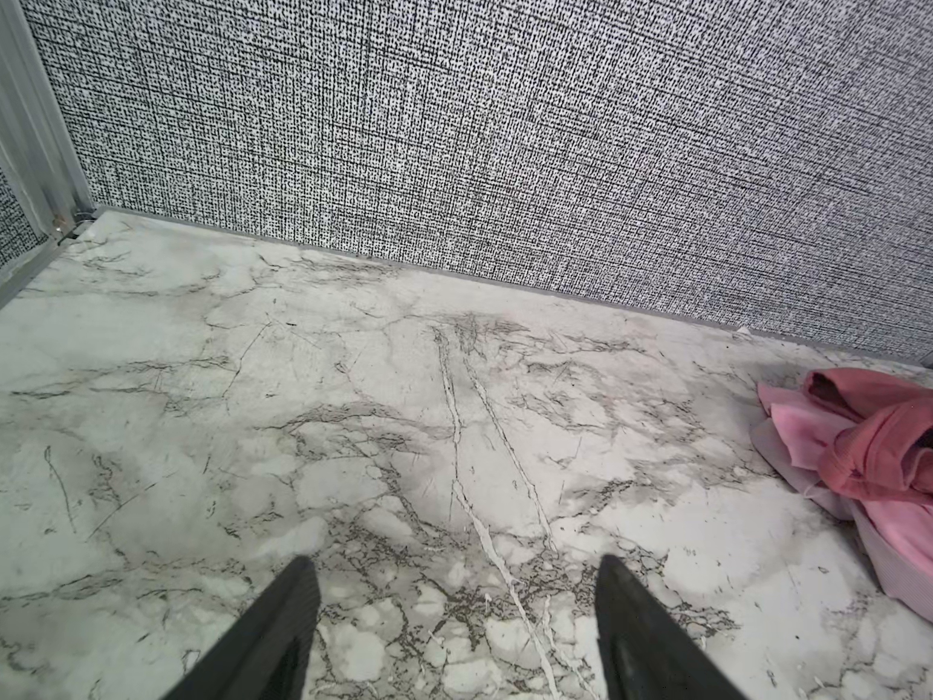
Q1. Determine the left-right offset of the dark red cloth at [929, 449] from the fingertips. Report lengths in millimetres. Count right as positive.
A1. 385

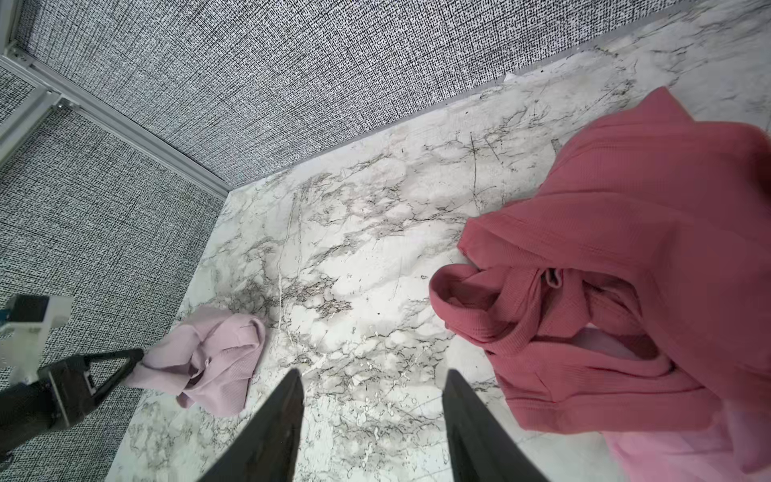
Q2. Determine the left-right offset of the dark red cloth at [633, 252] from the fingertips. Report lengths in millimetres. Use signs: + is right.
A2. 170

